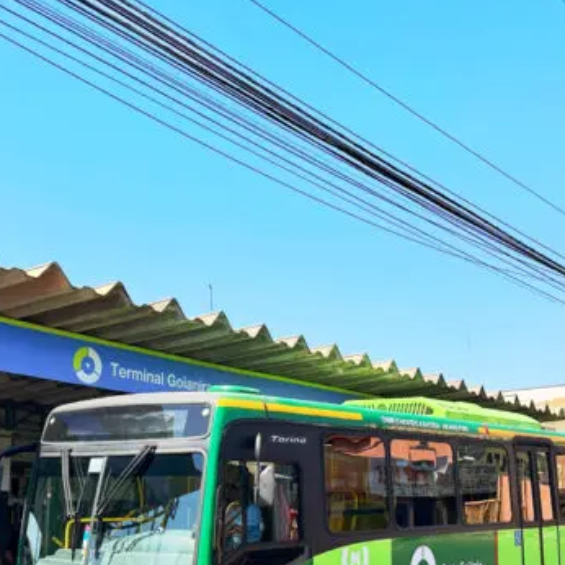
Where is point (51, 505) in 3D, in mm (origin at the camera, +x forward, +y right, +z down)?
(7170, -2051, 1980)

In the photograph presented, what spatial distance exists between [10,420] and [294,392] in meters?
7.29

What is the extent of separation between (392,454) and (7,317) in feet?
16.8

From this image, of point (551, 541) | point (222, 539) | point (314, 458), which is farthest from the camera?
point (551, 541)

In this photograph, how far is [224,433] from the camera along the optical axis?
261 inches

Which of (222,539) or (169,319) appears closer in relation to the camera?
(222,539)

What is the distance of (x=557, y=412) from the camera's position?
2122 centimetres

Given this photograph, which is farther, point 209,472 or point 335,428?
point 335,428

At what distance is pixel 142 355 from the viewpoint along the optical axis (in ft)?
40.0

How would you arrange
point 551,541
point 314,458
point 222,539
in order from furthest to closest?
point 551,541 → point 314,458 → point 222,539

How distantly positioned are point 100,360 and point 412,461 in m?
4.90

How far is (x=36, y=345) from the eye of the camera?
10.6 meters

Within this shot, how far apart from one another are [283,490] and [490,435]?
4.02 m

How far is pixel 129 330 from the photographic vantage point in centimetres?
1143

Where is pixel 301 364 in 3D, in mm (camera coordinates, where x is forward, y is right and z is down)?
(14150, 325, 1440)

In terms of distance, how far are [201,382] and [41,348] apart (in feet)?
10.1

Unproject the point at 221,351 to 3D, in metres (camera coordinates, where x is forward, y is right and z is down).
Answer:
(12.87, -0.96, 1.10)

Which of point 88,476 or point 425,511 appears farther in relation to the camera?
point 425,511

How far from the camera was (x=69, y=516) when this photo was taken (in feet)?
22.7

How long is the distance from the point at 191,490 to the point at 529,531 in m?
5.68

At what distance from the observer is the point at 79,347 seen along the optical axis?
11109 millimetres

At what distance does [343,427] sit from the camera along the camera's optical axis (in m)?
7.93

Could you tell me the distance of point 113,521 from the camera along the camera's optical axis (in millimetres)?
6616
